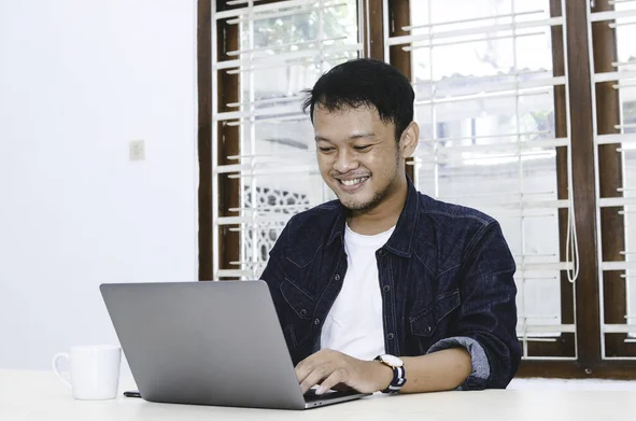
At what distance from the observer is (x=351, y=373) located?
4.00ft

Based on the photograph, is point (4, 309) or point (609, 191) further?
point (4, 309)

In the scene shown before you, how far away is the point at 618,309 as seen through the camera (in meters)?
2.60

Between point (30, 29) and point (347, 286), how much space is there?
2.35 m

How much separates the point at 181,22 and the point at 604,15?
157cm

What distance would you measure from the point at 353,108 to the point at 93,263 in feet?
6.35

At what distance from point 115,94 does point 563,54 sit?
5.69 feet

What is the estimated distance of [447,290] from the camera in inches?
64.9

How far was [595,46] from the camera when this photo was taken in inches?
106

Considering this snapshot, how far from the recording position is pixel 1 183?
11.5 feet

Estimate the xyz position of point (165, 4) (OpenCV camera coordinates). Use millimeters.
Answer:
(-602, -810, 3248)

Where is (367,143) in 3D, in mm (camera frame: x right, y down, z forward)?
(102, -138, 1706)

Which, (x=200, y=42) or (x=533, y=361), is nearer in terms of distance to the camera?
(x=533, y=361)

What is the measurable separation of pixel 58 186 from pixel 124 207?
1.12 feet

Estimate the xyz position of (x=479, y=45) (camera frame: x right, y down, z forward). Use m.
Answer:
(0.56, -0.57, 2.85)

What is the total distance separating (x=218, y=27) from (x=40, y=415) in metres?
2.39

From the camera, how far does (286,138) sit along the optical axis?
3.17 meters

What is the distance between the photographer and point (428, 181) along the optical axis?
2871 mm

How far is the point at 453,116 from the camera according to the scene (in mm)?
2855

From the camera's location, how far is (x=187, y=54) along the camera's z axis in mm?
3213

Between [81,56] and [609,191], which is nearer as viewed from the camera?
[609,191]
